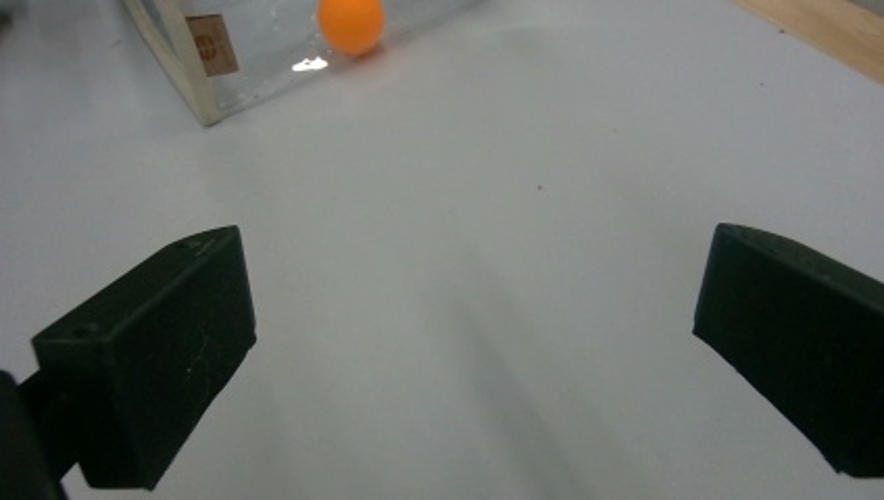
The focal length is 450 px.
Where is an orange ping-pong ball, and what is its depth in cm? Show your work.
Pixel: (355, 23)
Opposite edges: (320, 28), (382, 28)
Size in the image = 382 - 320 = 62 px
Physical size ≈ 3.8 cm
Distance from the camera = focal length × physical size / size in the image = 450 × 3.8 / 62 = 27.6 cm
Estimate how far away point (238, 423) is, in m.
0.177
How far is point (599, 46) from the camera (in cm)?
28.3
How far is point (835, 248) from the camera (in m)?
0.204
